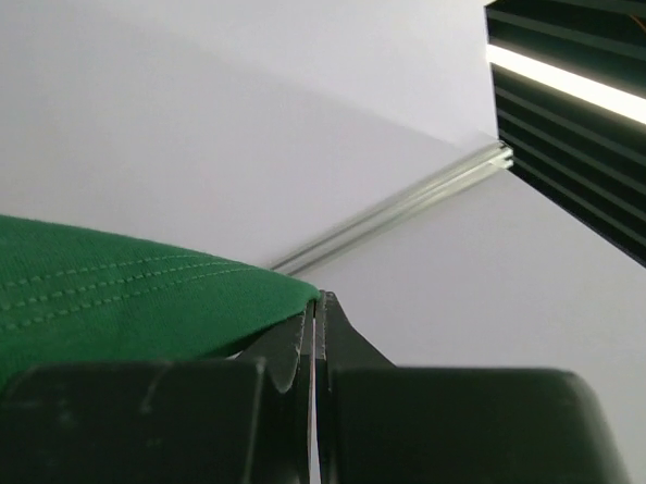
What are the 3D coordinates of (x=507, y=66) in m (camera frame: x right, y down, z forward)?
(1.104, -1.049, 2.541)

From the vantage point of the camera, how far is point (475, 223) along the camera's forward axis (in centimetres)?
60.8

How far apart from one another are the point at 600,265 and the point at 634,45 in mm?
1776

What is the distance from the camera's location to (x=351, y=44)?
49.8 cm

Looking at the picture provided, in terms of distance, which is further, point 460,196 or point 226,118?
point 460,196

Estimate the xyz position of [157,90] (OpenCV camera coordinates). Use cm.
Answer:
(-17.9, -16.3, 45.9)

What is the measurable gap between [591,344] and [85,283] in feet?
1.603

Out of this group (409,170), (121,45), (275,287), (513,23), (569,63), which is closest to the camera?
(275,287)

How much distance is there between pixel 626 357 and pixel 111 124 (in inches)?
23.30

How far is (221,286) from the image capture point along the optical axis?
12.8 cm

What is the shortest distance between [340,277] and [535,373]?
0.594m

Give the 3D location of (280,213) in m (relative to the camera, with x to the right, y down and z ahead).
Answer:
(-0.061, -0.040, 0.606)

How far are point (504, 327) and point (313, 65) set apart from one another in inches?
14.86

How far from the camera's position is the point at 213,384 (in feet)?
0.109

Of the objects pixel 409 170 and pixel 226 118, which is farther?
pixel 409 170

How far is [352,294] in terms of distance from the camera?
1.964 ft

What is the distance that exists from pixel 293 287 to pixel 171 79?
0.404 metres

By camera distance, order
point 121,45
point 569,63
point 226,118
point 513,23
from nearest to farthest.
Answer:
point 121,45, point 226,118, point 569,63, point 513,23

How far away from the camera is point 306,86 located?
509 mm

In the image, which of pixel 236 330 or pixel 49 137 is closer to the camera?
pixel 236 330

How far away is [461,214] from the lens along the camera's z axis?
2.058 ft

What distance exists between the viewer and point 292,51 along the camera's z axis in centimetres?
48.1

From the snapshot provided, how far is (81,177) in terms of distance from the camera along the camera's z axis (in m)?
0.486
